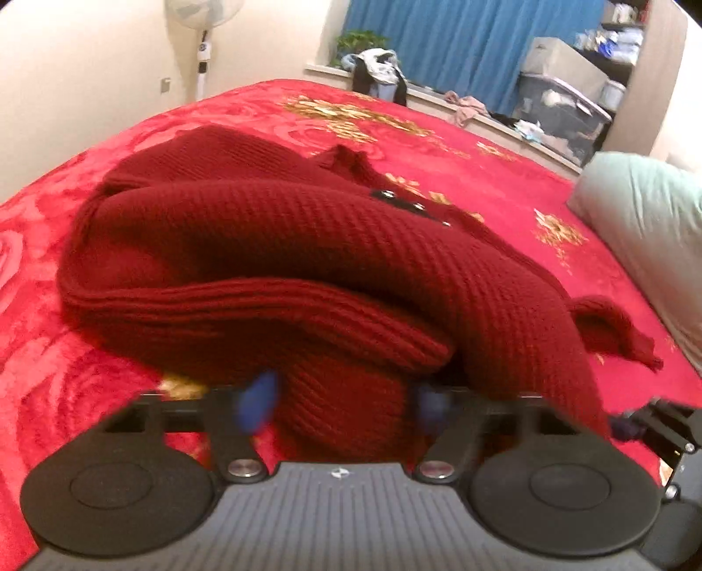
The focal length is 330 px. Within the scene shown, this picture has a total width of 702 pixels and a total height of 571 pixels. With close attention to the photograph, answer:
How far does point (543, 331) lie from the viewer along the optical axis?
11.2cm

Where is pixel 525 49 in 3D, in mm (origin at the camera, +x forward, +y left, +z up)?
(1539, -1292, 1722)

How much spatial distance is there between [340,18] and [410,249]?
2.302 m

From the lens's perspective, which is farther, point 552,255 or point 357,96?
point 357,96

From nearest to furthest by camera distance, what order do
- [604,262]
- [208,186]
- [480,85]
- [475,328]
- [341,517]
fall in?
[341,517], [475,328], [208,186], [604,262], [480,85]

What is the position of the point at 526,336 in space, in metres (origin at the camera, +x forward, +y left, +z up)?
(0.110, -0.070, -0.016)

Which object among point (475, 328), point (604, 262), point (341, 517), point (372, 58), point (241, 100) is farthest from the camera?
point (372, 58)

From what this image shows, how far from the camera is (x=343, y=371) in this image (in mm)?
135

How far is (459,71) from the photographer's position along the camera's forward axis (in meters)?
1.798

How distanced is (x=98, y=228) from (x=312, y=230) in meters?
0.179

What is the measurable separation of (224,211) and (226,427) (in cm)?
10.5

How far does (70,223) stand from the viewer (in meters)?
0.233

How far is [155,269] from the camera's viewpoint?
165mm

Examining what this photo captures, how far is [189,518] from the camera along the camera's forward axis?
4.3cm

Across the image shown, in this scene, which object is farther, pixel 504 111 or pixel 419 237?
pixel 504 111

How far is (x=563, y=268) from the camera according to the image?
44.3 centimetres

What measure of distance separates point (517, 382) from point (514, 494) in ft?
0.227

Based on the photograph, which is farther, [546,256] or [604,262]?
[604,262]

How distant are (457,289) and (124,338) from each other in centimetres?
17.6

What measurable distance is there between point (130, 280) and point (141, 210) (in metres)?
0.044

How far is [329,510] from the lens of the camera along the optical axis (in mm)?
50

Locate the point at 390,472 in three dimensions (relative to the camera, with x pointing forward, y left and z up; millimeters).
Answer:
(60, -10, -37)

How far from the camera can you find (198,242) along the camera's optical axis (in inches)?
6.06
